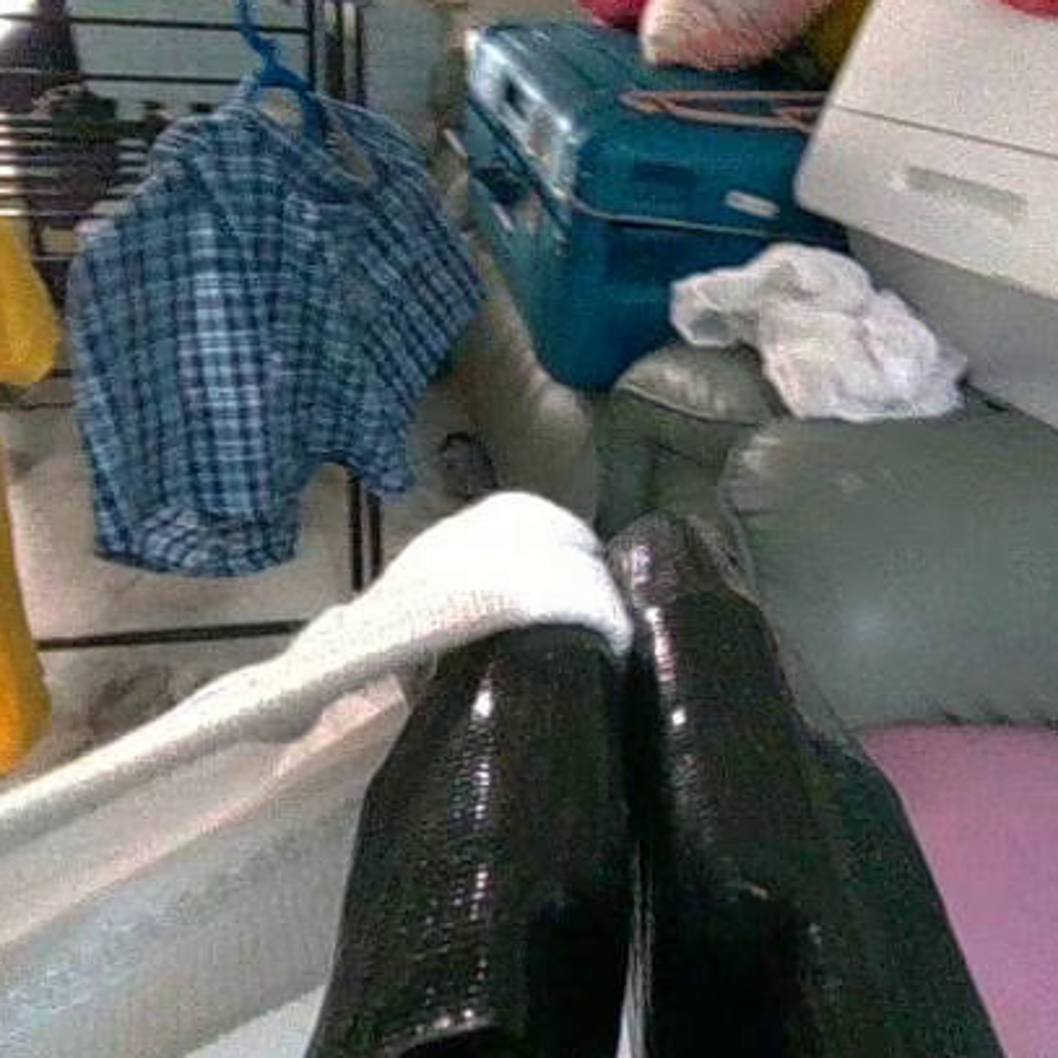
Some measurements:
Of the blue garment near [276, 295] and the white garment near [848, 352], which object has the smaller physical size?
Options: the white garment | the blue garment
the white garment
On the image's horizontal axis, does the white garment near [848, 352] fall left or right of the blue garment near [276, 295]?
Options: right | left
right
